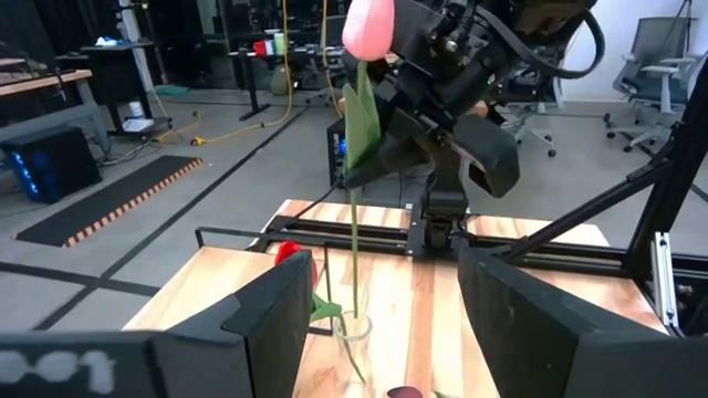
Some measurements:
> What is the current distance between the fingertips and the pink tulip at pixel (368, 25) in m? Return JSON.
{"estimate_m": 0.171}
